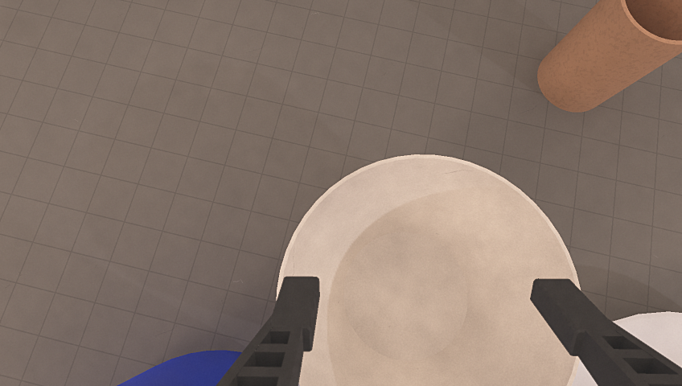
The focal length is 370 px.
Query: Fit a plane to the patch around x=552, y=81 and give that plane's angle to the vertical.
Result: 0°.
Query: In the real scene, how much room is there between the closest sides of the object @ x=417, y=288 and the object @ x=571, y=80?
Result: 99 mm.
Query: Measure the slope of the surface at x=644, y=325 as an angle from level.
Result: 27°.
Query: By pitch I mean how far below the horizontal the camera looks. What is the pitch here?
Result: 78°.
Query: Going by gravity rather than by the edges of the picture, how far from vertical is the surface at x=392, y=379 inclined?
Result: 31°.
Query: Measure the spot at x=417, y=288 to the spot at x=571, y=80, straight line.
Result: 165 mm.
